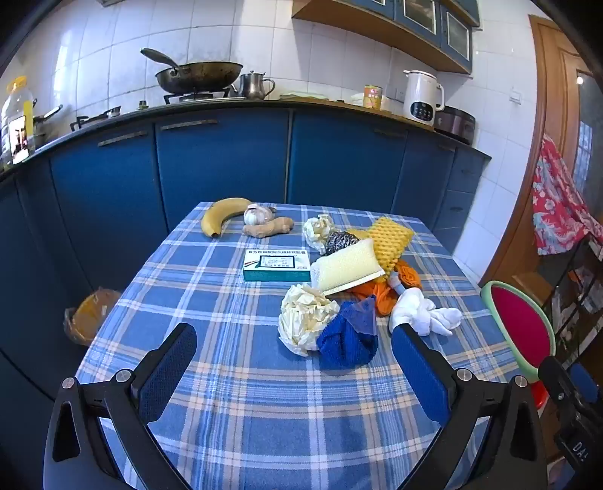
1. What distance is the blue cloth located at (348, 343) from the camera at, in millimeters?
About 199 millimeters.
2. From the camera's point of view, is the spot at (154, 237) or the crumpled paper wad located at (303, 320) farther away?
The spot at (154, 237).
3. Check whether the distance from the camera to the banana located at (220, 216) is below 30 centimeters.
No.
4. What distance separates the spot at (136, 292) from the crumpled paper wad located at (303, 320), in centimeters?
About 23.2 centimeters.
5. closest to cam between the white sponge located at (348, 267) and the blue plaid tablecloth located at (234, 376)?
The blue plaid tablecloth.
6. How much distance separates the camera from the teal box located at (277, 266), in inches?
About 12.1 inches.
